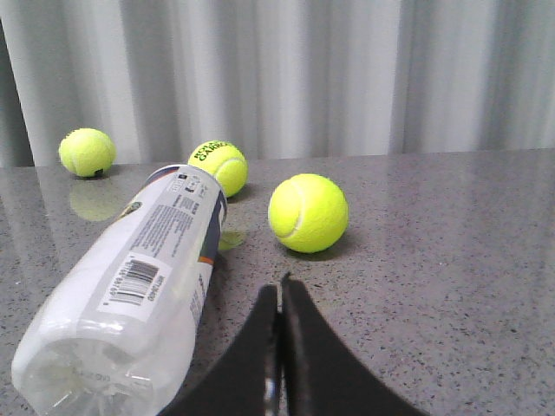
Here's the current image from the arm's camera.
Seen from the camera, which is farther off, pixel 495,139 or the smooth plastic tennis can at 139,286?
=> Pixel 495,139
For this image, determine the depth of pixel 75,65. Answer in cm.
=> 61.8 cm
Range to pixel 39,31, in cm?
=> 59.9 cm
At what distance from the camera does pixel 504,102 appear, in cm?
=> 66.4 cm
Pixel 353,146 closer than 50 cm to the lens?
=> No
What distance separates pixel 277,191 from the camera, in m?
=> 0.355 m
